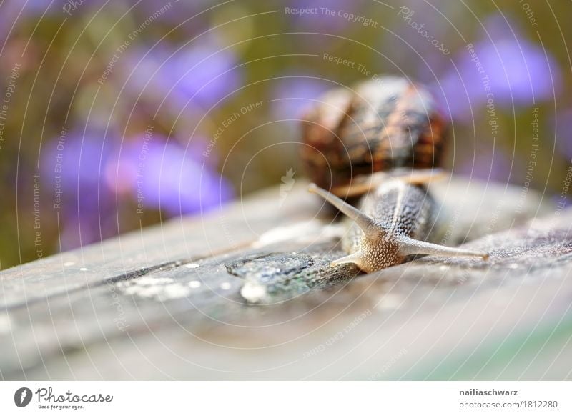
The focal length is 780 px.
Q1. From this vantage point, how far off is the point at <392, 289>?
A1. 14.4 cm

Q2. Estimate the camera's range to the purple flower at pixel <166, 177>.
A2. 20.5 cm

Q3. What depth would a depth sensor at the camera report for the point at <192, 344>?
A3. 14.1 cm

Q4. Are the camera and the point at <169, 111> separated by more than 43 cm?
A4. nope

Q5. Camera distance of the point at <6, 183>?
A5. 19.2 cm

